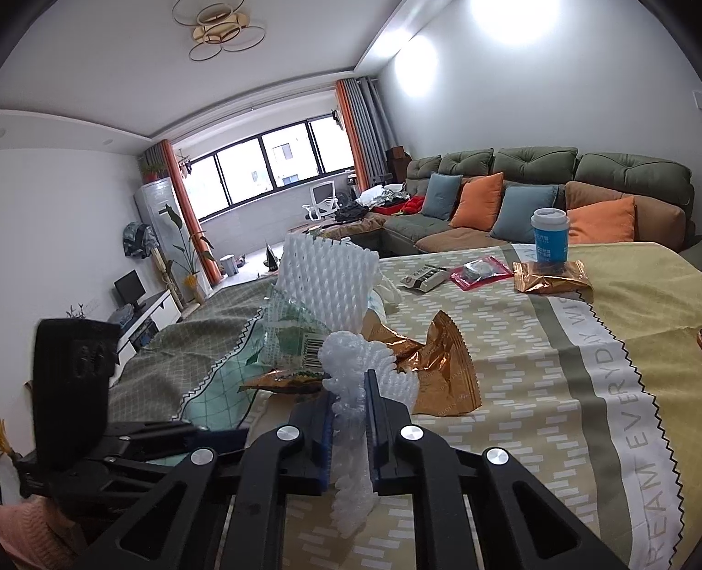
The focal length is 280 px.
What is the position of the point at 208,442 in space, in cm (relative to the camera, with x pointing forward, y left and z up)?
(15.5, 10.0, -10.8)

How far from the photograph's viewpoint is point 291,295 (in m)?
0.19

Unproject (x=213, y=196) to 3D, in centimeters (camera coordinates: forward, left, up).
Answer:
(450.3, 246.5, 165.4)

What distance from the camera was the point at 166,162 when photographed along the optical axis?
293.5 cm

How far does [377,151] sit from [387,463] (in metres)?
3.94

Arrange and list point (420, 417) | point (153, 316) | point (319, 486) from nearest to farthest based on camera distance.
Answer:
point (319, 486) < point (420, 417) < point (153, 316)

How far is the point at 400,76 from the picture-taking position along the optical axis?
264.8 centimetres

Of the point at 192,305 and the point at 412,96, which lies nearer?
the point at 412,96

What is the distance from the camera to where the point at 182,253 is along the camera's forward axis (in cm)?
302.3

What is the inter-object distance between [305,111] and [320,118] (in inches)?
12.72

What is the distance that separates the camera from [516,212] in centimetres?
129.8

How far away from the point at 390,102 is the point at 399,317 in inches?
150.99

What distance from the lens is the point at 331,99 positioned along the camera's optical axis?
13.616 ft

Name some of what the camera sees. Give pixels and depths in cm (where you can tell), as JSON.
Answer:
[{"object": "white foam net", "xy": [351, 450]}, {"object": "red packet", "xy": [479, 272], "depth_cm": 35.3}, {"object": "tablecloth", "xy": [580, 404], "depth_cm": 13.6}, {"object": "small dark packet", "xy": [422, 276], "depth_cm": 37.8}]

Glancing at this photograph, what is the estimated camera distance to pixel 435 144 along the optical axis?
2637 mm

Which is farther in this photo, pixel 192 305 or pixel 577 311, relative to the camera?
pixel 192 305

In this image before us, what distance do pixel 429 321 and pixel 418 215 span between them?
2125mm

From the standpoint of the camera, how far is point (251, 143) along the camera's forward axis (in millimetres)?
4382
